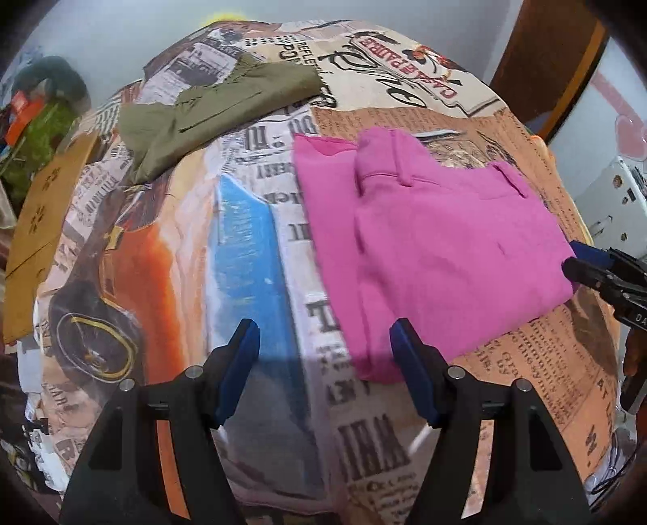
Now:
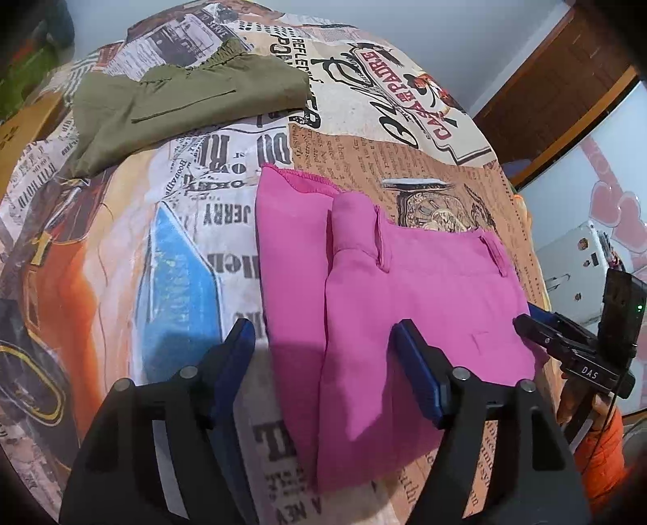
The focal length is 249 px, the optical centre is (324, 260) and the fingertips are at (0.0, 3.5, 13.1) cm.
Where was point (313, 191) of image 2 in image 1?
[339, 151]
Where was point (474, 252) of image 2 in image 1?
[491, 178]
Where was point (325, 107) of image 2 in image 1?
[338, 91]
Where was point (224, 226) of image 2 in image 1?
[273, 177]
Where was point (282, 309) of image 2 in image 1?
[323, 230]
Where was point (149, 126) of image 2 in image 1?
[195, 132]
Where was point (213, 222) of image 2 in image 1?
[265, 176]
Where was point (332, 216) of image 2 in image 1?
[356, 161]
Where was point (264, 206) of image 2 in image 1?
[300, 164]
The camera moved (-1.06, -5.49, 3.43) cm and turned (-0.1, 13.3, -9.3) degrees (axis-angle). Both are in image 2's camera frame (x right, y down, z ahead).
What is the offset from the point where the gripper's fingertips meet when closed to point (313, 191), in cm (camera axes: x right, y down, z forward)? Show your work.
Match in image 1: (339, 151)
Lens distortion: too large to triangulate
Depth by eye ≈ 16.9 cm
Right of the camera = (x − centre x) × depth / focal length = (313 − 324) × 16.9 / 249 = -0.7 cm
Down from the camera = (y − centre y) × depth / focal length = (191 − 260) × 16.9 / 249 = -4.7 cm
From the fingertips = (right, down, depth) − fingertips = (-0.7, -4.7, 16.9) − (0.0, 3.5, 13.1) = (-0.7, -8.2, 3.8) cm
Is that point where the fingertips would close? no
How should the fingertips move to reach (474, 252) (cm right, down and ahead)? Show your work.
Match in image 1: (491, 178)
Lens distortion: too large to triangulate
Depth by eye ≈ 19.4 cm
Right of the camera ≈ 13.4 cm
Down from the camera ≈ -0.7 cm
From the fingertips = (right, down, depth) − fingertips = (13.4, -0.7, 19.4) − (0.0, 3.5, 13.1) = (13.4, -4.2, 6.3) cm
Is that point where the fingertips would close? no
